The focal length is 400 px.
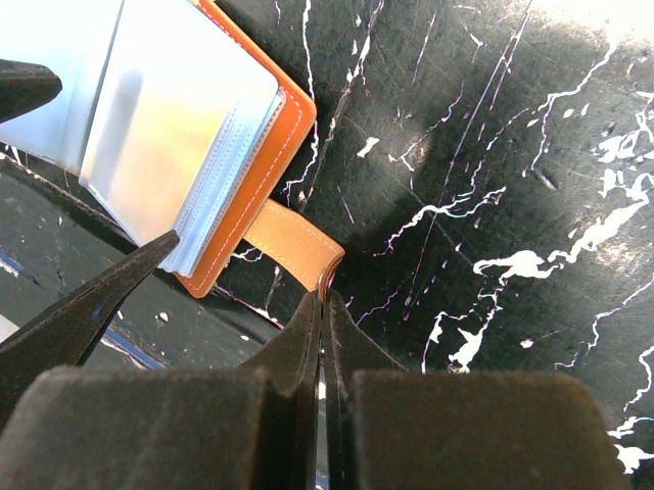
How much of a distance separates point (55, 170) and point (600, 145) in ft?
0.76

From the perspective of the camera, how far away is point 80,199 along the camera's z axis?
202 millimetres

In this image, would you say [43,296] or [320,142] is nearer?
[320,142]

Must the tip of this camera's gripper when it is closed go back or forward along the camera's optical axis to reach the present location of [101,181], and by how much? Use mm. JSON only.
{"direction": "forward", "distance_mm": 20}

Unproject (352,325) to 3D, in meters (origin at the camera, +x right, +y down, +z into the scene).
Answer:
(0.007, 0.021, 0.109)

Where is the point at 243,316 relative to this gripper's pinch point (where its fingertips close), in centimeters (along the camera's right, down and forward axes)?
(-3.9, 1.3, 4.6)

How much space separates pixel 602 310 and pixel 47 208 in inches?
10.58

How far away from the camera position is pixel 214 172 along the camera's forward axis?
0.465 ft

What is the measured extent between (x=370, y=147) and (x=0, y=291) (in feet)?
0.95

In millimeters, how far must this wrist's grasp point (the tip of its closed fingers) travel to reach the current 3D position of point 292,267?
19

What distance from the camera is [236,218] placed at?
15.2cm

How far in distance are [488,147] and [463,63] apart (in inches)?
0.98

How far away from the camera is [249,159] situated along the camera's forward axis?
13.6 cm

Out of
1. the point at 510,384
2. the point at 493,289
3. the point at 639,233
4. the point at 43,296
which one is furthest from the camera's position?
the point at 43,296

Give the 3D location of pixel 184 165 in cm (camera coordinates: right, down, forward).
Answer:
(-5.2, -3.0, 14.6)

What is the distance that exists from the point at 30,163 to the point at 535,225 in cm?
23.9

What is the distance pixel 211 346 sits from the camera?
21.3 cm

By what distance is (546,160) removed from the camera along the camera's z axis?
114 mm

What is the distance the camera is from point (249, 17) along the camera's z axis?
0.433 feet

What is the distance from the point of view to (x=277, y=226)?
15.4 centimetres

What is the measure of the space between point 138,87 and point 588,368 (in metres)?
0.18

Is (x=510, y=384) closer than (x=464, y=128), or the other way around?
(x=510, y=384)

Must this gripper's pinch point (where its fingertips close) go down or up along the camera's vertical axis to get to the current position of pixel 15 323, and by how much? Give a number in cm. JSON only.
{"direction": "down", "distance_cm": 3.4}

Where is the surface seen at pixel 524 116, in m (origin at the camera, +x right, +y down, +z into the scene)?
(0.055, -0.037, 0.112)

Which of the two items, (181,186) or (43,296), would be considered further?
(43,296)

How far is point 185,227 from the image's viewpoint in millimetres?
156

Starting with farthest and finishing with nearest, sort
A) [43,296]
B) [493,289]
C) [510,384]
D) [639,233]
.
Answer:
[43,296], [493,289], [639,233], [510,384]
